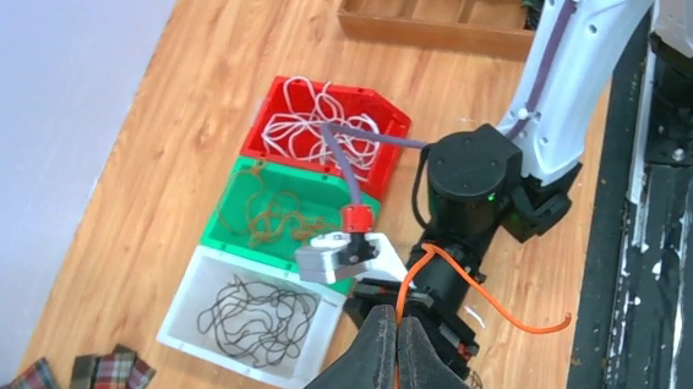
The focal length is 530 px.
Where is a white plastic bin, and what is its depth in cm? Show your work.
Location: (250, 319)
Opposite edges: (179, 289), (328, 347)
Size in the image = sqrt((328 - 179)^2 + (347 - 289)^2) = 160 px
Physical size: about 18.6 cm
Depth = focal length * physical size / size in the image = 530 * 18.6 / 160 = 61.6 cm
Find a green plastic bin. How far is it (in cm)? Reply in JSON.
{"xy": [322, 191], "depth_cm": 64.1}
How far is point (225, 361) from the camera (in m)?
0.570
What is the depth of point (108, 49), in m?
0.772
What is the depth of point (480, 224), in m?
0.400
